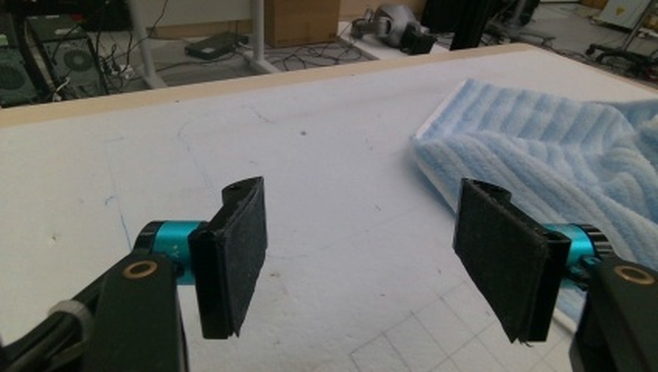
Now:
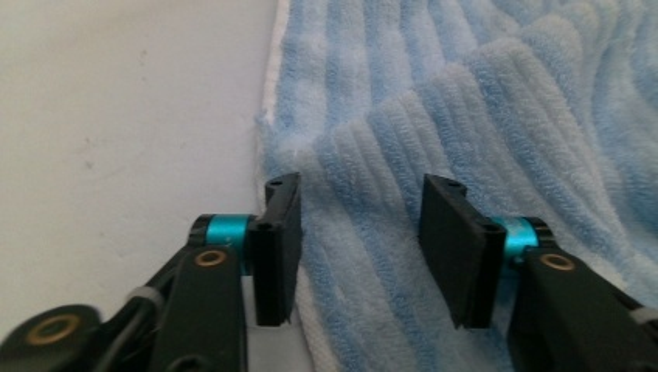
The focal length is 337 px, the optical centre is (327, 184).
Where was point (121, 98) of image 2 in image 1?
[374, 130]
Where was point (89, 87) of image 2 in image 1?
[359, 123]
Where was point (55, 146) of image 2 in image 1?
[353, 140]
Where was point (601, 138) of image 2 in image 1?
[606, 183]
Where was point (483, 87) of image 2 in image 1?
[547, 148]
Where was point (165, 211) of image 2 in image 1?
[407, 169]
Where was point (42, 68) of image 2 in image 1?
[336, 113]
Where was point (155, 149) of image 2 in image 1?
[396, 149]
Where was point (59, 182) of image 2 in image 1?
[360, 152]
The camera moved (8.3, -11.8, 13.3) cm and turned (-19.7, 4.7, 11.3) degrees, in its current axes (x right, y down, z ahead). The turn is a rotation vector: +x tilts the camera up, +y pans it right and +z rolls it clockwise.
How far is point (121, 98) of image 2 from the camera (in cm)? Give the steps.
Same point in image 1: (374, 130)
Lens distortion: small
Without the rotation = (374, 130) rotated by (19.7, -4.7, -11.3) degrees = (325, -6)
Parallax in x = 325 − 121 = 204 px
Pixels from centre = 325 − 327 = -2 px
Depth = (focal length × move right − pixels from centre × move ahead) / parallax = (337 × 8.3 − (-2) × 13.3) / 204 = (2797.1 − (-26.6)) / 204 = 2823.7 / 204 = 13.8 cm
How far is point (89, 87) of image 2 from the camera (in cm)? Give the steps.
Same point in image 1: (359, 123)
Lens distortion: small
Without the rotation = (359, 123) rotated by (19.7, -4.7, -11.3) degrees = (307, -12)
Parallax in x = 307 − 89 = 218 px
Pixels from centre = 307 − 327 = -20 px
Depth = (focal length × move right − pixels from centre × move ahead) / parallax = (337 × 8.3 − (-20) × 13.3) / 218 = (2797.1 − (-266)) / 218 = 3063.1 / 218 = 14.1 cm
